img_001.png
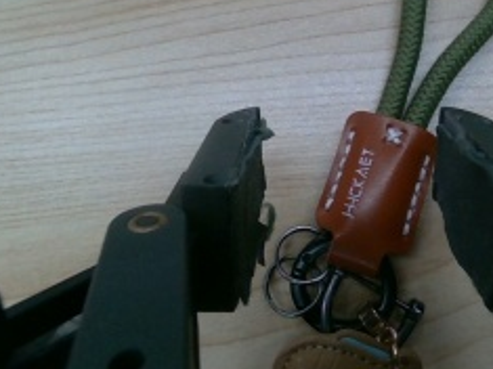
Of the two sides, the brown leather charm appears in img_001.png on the right.
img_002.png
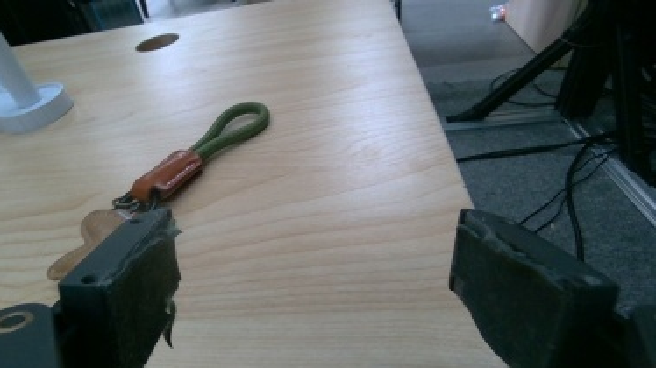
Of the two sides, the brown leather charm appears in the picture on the left.
